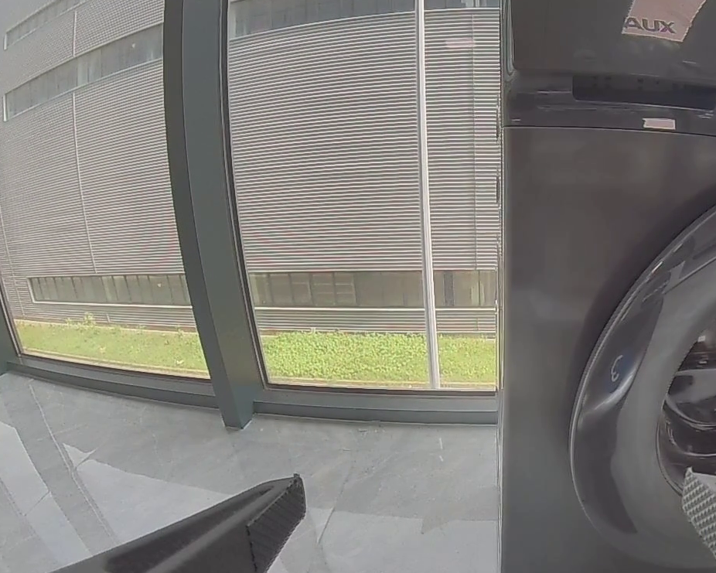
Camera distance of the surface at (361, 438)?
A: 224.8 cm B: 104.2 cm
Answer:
B: 104.2 cm
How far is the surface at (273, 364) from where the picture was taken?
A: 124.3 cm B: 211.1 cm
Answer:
A: 124.3 cm
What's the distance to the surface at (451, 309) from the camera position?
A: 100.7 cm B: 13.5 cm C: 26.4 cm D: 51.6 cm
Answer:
A: 100.7 cm
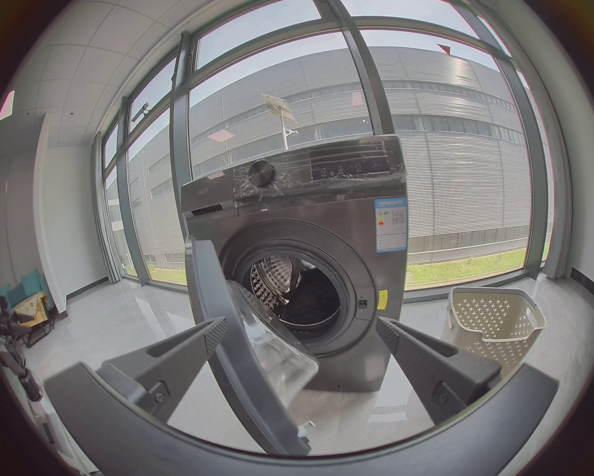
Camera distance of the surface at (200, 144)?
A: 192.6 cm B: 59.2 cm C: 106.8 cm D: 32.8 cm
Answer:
C: 106.8 cm
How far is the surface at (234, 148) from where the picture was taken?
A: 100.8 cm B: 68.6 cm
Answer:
A: 100.8 cm
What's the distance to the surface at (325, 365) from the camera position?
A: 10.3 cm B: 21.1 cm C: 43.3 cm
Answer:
C: 43.3 cm
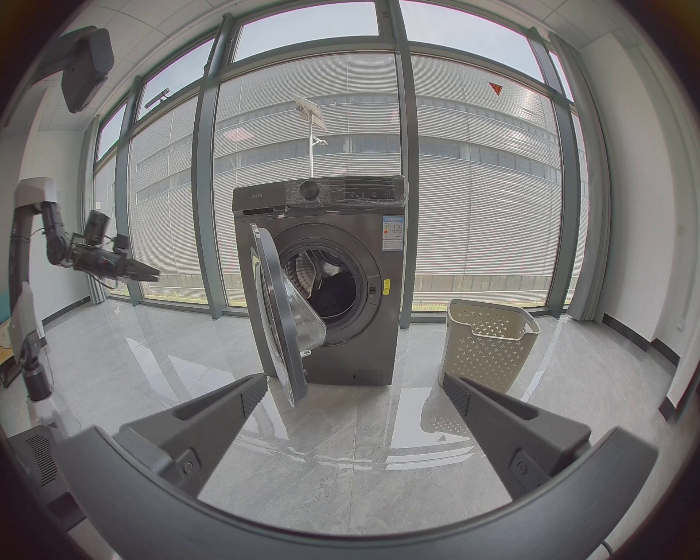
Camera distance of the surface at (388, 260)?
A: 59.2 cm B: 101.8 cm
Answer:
A: 59.2 cm
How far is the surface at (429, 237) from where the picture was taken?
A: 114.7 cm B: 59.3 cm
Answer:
A: 114.7 cm
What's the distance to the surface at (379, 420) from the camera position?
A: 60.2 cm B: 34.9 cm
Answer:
A: 60.2 cm
